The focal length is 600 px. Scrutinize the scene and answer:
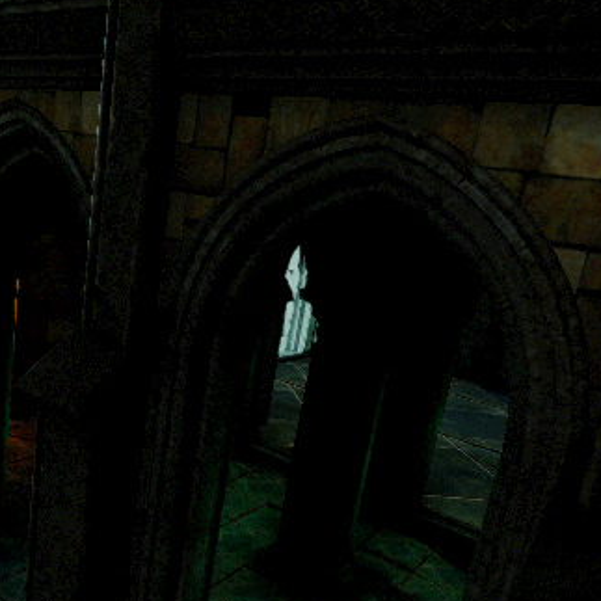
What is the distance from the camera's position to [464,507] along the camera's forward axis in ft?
31.2

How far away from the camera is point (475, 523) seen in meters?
8.97

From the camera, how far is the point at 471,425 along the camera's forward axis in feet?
47.1

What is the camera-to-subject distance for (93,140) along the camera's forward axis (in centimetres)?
438

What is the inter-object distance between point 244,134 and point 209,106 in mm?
337

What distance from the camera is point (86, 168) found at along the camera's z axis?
4428mm

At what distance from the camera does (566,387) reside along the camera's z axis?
9.19ft

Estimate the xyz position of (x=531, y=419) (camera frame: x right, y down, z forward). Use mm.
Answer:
(1107, 595, 2895)

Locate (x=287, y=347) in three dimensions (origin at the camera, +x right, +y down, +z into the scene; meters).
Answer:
(-0.44, 1.59, 18.74)

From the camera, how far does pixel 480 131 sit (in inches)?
117

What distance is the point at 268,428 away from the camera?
1157 cm

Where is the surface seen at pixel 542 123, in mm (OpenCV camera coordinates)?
(1062, -754, 2834)

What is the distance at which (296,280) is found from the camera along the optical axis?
18353 mm
